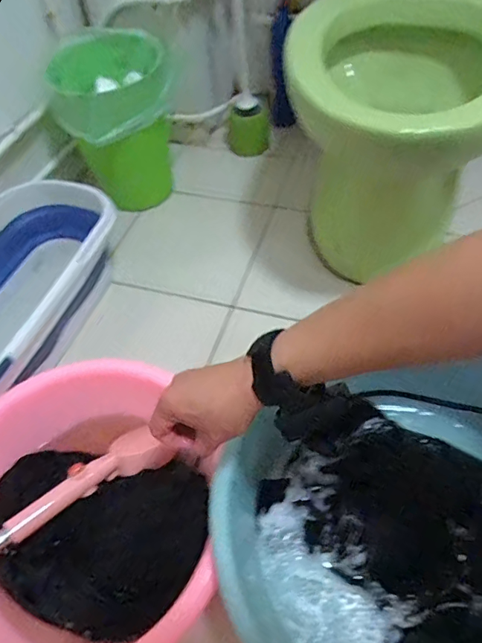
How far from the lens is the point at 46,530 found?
1.964 feet

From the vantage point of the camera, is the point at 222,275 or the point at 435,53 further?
the point at 222,275

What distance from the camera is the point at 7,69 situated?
4.031 feet

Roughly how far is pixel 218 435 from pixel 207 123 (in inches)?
37.27

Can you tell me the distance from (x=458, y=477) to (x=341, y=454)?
159mm

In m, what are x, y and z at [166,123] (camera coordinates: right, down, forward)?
(-0.182, -0.486, 1.140)

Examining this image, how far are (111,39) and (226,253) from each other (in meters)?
0.488

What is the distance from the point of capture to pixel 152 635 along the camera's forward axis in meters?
0.480

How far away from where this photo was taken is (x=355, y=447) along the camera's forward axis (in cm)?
67.3

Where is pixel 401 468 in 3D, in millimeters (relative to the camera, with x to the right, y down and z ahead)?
(225, 207, 653)

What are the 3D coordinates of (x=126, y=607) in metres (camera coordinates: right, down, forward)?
(-0.137, 0.341, 0.554)

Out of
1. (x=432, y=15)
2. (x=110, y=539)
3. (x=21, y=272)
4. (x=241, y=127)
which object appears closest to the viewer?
(x=110, y=539)

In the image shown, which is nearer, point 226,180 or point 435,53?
point 435,53

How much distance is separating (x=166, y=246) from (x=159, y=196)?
0.172 m

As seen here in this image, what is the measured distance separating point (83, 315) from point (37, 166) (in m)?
0.353

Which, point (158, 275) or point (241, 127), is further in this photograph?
point (241, 127)

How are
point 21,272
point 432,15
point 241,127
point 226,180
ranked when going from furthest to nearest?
point 226,180, point 241,127, point 21,272, point 432,15

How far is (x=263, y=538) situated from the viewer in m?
0.608

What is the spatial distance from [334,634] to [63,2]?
1219 millimetres

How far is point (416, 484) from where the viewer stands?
2.096ft

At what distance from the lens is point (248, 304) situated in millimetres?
881

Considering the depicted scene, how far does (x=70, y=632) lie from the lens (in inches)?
22.02

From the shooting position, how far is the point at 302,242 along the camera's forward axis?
1.014 m
